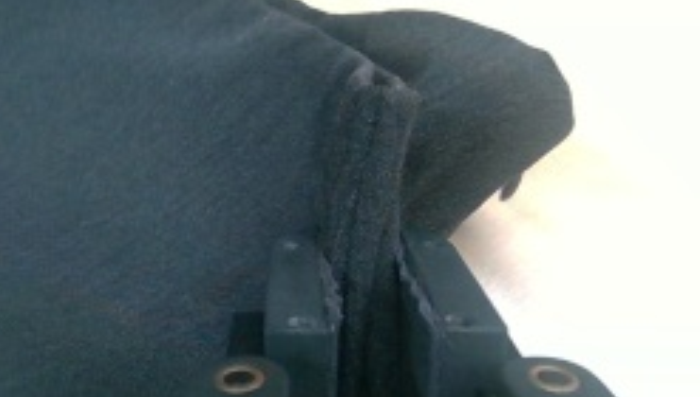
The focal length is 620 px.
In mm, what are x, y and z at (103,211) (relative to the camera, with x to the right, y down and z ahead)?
(-65, 3, 158)

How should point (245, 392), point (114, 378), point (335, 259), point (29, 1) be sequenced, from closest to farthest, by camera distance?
point (245, 392), point (335, 259), point (114, 378), point (29, 1)

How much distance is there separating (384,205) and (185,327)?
0.063 meters

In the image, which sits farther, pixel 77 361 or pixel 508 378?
pixel 77 361

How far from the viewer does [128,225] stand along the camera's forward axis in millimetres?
155

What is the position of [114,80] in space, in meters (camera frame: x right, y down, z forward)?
(-0.068, -0.034, 0.174)

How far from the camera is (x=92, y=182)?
16.2 cm

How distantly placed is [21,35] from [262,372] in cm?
16.8

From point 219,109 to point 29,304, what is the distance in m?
0.069

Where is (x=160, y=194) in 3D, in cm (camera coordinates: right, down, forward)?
(-4.9, -0.1, 15.7)

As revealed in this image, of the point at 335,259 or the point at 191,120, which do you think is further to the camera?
the point at 191,120

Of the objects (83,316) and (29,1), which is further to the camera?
(29,1)

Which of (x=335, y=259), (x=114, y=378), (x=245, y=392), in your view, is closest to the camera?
(x=245, y=392)

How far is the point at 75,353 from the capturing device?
0.136 m

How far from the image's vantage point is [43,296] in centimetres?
14.7

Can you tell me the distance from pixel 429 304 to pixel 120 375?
8.3 centimetres

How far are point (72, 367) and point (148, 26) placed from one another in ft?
0.325

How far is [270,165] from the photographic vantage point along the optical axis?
14.4 centimetres

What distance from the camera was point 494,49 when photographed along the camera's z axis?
132 millimetres

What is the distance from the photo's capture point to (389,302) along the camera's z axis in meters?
0.092

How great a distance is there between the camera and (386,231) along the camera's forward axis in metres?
0.096

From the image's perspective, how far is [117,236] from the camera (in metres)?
0.154

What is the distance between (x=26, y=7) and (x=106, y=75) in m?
0.046
